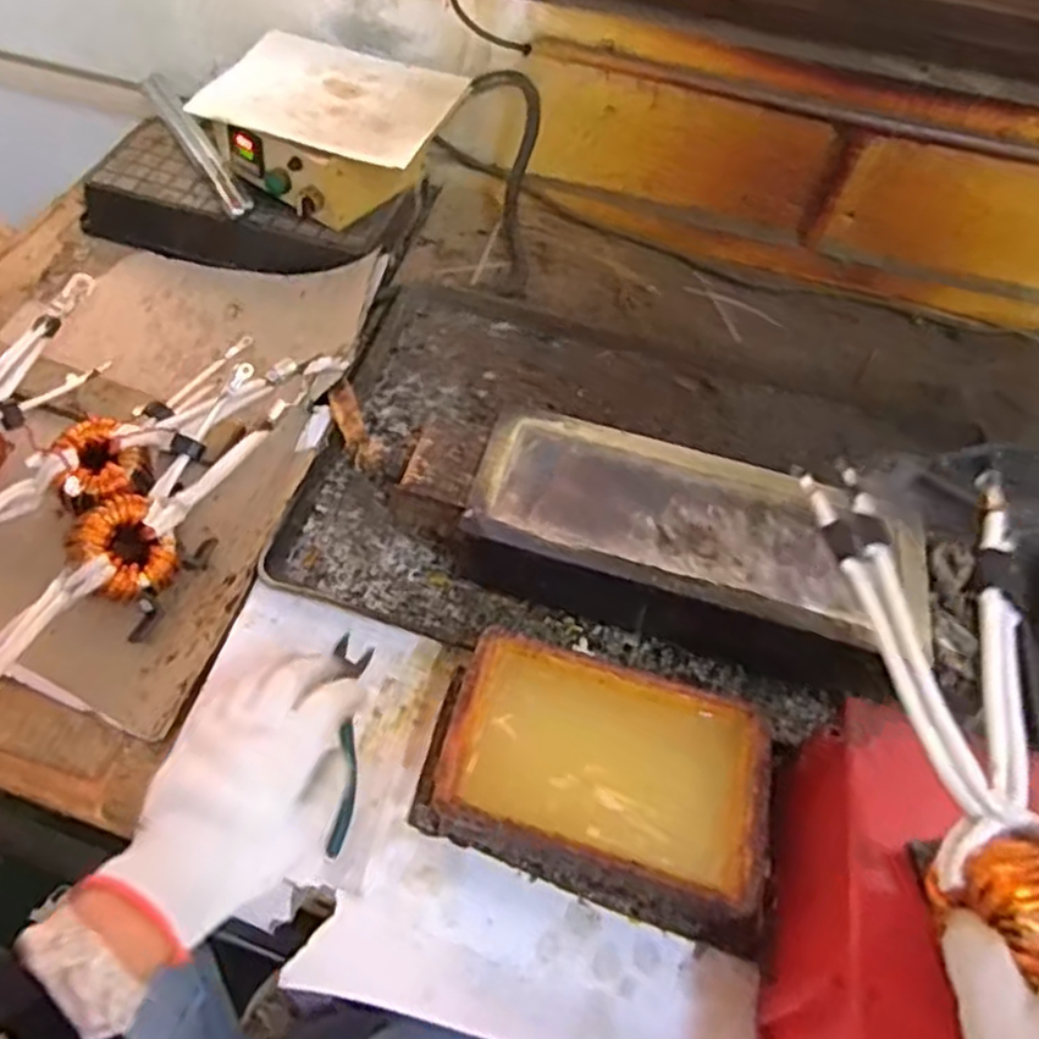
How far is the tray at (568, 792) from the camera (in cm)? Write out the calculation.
Edge pixels: (432, 735), (767, 837)
Physical size ≈ 23.4 cm
Apparent size = √((767 - 432)² + (837 - 735)²) = 350 px
Focal length ≈ 860 px
Depth = focal length × physical size / apparent size = 860 × 23.4 / 350 = 57.5 cm
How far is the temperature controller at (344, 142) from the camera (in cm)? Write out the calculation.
Edge pixels: (211, 79), (418, 184)
Physical size ≈ 25.9 cm
Apparent size = √((418 - 211)² + (184 - 79)²) = 232 px
Depth = focal length × physical size / apparent size = 860 × 25.9 / 232 = 96.0 cm
